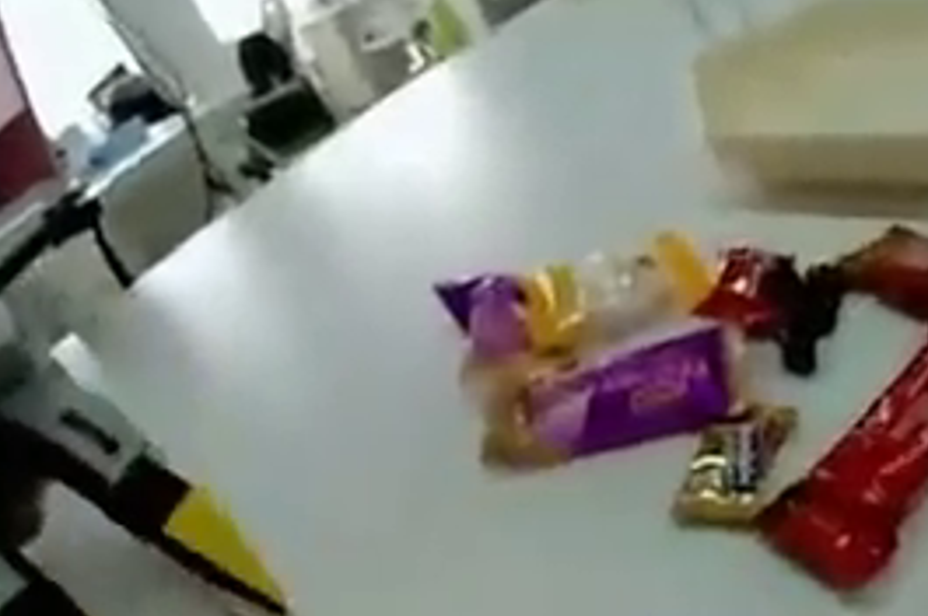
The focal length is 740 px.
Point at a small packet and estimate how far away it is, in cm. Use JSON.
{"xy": [719, 495], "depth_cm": 17.7}
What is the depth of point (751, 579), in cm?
15.9
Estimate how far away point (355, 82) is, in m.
4.49
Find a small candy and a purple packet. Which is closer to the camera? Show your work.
Small candy: at (919, 274), depth ≈ 18.9 cm
Purple packet: at (656, 390), depth ≈ 21.1 cm
Compare the depths: 18.9 < 21.1
Answer: small candy
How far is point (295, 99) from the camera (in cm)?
234.5
